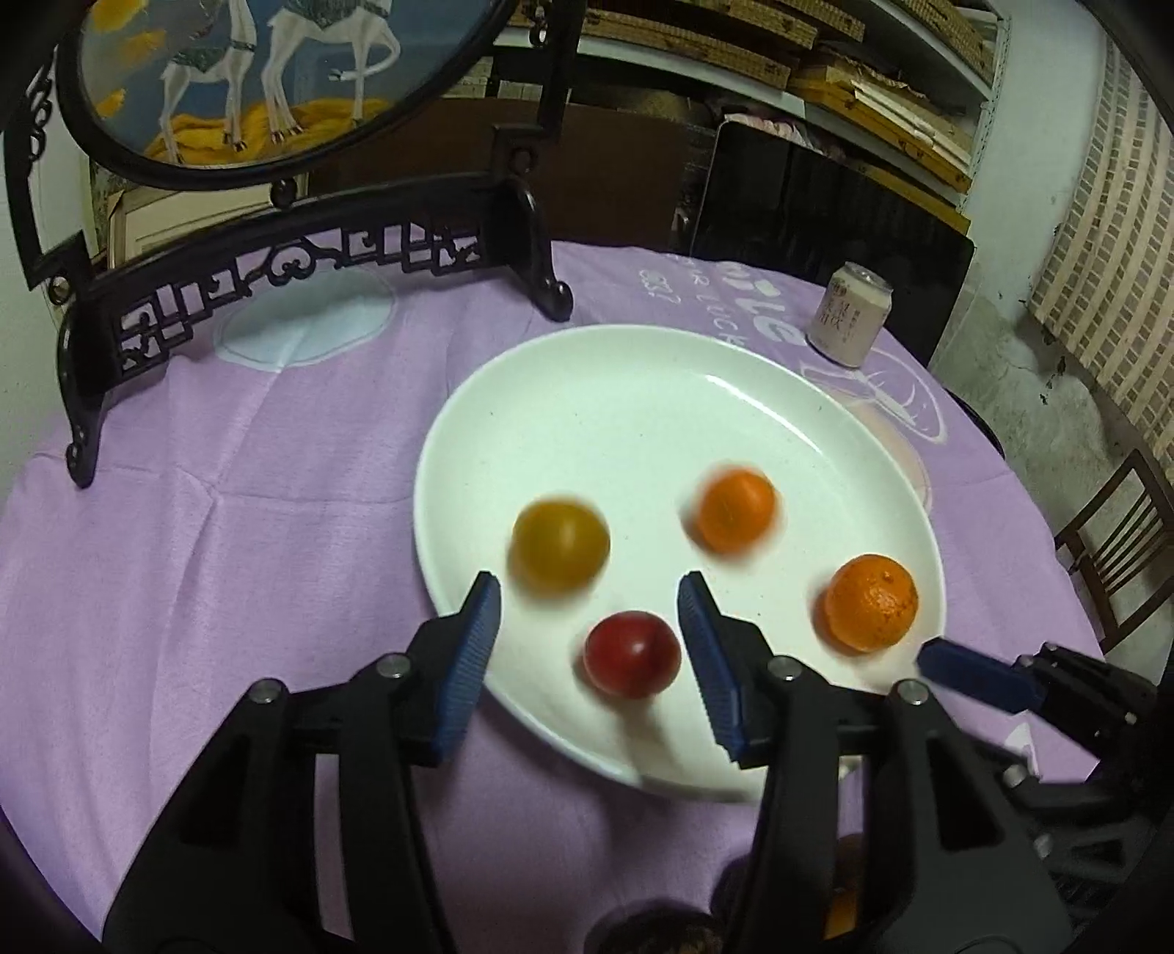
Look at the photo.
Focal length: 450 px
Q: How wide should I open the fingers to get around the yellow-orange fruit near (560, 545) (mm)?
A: About 37mm
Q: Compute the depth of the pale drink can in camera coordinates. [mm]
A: About 340mm
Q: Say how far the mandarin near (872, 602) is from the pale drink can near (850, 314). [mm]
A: About 294mm
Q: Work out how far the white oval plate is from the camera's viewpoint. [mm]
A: About 266mm
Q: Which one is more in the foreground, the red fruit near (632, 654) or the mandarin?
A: The red fruit
